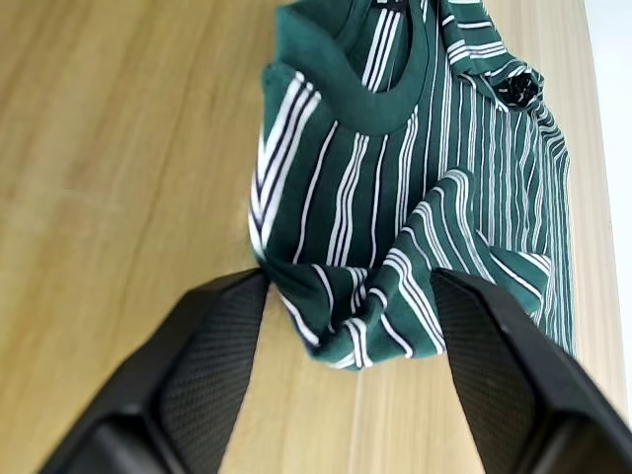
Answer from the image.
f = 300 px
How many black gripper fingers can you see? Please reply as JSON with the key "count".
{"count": 2}
Looking at this photo, would you say point (30,88) is nearer to the camera than the T-shirt at (395,177)? (yes/no)
Yes.
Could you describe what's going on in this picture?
A dark green garment with white stripes lies crumpled and partly folded on a light wooden surface. Two black gripper fingers reach in from the bottom of the view, on either side of part of the fabric.
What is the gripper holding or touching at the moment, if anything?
Apparently the striped green fabric
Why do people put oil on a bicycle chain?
Oil reduces friction and wear and helps keep the chain from rusting.
